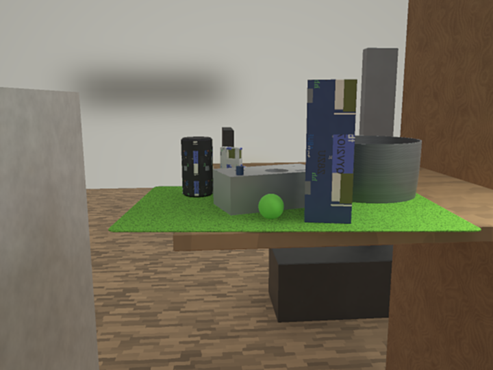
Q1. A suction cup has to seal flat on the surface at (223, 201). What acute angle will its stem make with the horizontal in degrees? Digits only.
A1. 0

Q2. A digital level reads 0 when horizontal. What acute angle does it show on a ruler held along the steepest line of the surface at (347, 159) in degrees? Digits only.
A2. 90

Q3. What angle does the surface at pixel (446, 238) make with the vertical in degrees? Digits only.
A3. 2

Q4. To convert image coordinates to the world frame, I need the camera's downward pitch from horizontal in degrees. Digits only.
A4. 11

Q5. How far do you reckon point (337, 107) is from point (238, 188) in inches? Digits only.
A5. 9

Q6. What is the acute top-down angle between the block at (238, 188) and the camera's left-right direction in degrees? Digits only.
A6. 22

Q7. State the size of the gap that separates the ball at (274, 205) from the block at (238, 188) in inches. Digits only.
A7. 1

